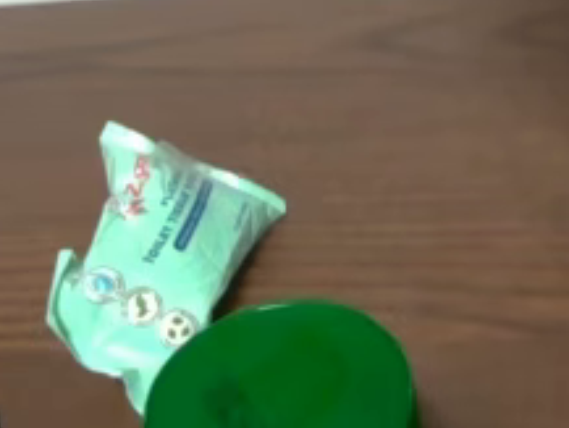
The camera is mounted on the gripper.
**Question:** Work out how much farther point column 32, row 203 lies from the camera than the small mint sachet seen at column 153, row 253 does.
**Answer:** Measured from the camera, point column 32, row 203 sits behind the small mint sachet seen at column 153, row 253 by 4.6 inches.

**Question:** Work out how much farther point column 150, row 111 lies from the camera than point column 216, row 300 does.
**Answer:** Measured from the camera, point column 150, row 111 sits behind point column 216, row 300 by 6.5 inches.

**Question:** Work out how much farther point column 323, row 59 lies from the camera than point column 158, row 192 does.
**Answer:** Measured from the camera, point column 323, row 59 sits behind point column 158, row 192 by 6.7 inches.

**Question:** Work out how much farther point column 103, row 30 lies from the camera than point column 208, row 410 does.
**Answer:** Measured from the camera, point column 103, row 30 sits behind point column 208, row 410 by 15.1 inches.

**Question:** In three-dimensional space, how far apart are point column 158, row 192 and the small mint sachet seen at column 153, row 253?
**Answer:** The actual distance between point column 158, row 192 and the small mint sachet seen at column 153, row 253 is close to 1.2 inches.

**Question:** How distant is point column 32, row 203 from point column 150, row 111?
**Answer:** The Euclidean distance from point column 150, row 111 to point column 32, row 203 measures 3.6 inches.

